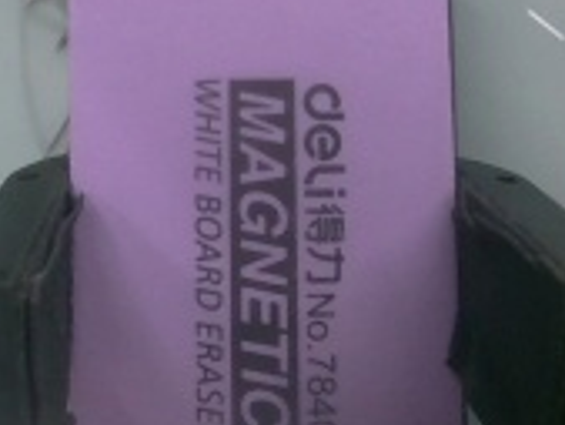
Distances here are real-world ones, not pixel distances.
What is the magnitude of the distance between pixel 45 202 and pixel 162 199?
0.01 metres

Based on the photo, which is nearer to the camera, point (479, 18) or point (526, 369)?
point (526, 369)

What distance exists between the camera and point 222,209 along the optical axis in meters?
0.09

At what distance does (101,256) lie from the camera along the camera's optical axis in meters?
0.09

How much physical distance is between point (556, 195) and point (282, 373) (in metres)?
0.05

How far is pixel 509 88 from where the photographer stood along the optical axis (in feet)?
0.37

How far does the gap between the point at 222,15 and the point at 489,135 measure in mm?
43

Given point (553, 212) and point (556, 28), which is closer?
point (553, 212)

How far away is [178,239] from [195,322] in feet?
0.03

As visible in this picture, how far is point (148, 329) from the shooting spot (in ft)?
0.29

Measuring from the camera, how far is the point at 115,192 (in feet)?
0.29

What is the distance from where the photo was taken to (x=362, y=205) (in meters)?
0.09

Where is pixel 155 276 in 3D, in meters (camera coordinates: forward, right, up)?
(0.087, -0.016, -0.008)

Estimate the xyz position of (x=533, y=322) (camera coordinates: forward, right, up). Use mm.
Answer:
(76, 24, -11)

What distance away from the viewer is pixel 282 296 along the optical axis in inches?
3.45

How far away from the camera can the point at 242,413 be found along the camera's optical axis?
87 mm

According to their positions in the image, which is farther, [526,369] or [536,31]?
[536,31]

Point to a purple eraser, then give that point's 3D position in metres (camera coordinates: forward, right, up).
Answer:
[262,219], at (0.088, -0.003, -0.001)
